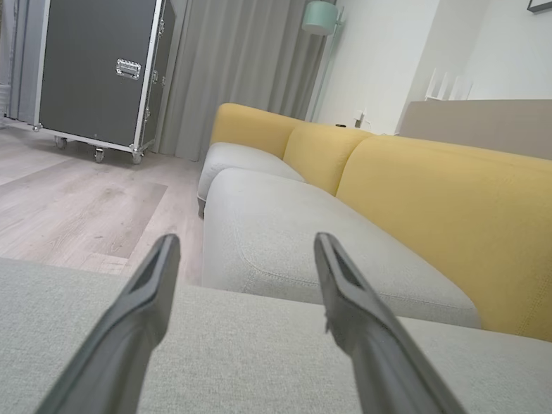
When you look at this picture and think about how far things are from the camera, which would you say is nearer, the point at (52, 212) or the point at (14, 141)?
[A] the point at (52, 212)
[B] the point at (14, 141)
A
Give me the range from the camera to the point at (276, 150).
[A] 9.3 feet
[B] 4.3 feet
A
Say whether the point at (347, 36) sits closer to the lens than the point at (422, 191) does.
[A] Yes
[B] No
B
